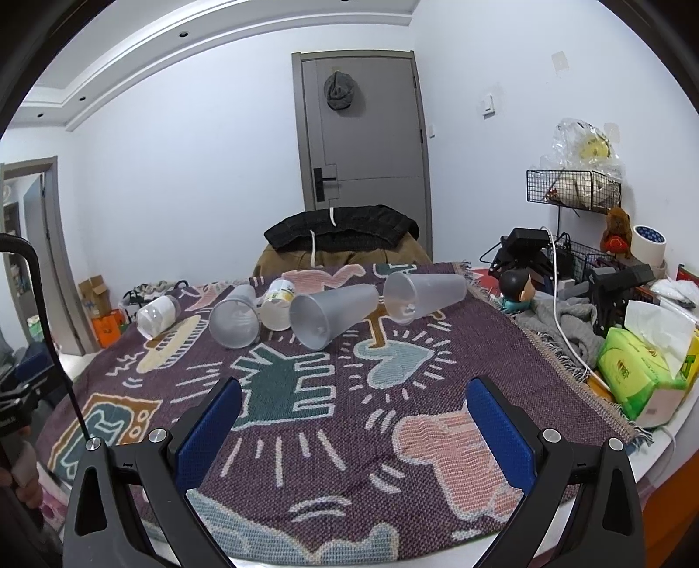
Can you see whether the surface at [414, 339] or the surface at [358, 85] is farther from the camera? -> surface at [358, 85]
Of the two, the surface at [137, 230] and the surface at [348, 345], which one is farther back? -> surface at [137, 230]
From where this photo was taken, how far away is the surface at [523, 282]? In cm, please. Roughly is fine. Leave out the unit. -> 38
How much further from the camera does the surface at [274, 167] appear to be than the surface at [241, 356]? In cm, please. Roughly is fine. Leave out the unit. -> 121
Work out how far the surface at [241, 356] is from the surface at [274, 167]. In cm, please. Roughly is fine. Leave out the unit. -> 159
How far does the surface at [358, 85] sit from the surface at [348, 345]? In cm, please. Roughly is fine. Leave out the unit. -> 183
